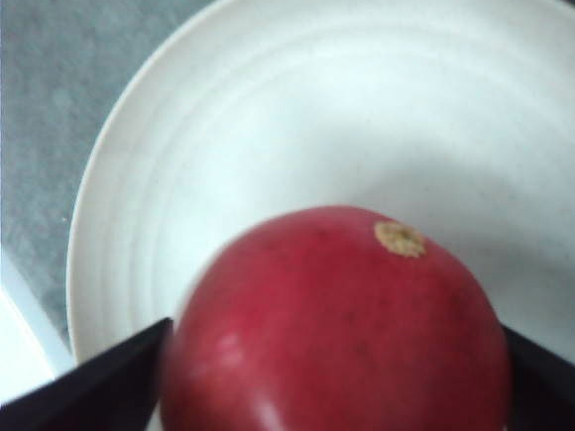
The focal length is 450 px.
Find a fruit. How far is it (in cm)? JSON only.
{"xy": [335, 339], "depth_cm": 7.5}
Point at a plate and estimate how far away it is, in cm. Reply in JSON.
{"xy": [461, 111], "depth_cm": 12.6}
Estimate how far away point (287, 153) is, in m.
0.149
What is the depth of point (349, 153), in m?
0.143
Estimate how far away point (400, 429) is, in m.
0.071
